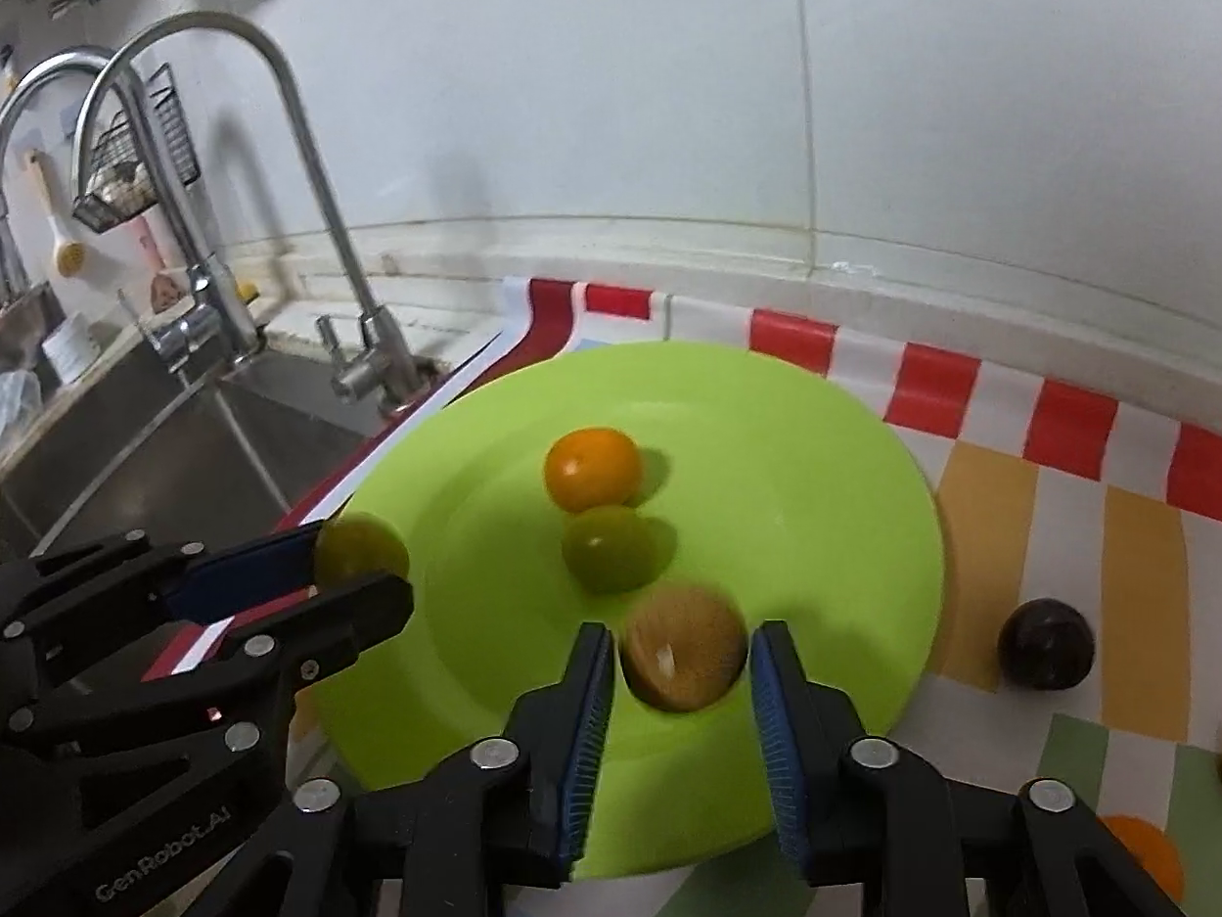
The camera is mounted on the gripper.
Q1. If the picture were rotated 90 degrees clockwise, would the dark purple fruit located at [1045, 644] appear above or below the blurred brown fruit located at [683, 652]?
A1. Below

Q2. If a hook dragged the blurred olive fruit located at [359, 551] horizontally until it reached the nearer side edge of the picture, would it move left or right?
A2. Left

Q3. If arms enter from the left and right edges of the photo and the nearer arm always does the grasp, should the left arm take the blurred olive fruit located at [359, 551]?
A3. Yes

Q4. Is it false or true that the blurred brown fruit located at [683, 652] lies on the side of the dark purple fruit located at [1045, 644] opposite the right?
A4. True

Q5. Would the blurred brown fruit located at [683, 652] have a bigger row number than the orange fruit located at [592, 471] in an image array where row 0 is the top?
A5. Yes

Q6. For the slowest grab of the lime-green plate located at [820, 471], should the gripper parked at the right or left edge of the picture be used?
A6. Left

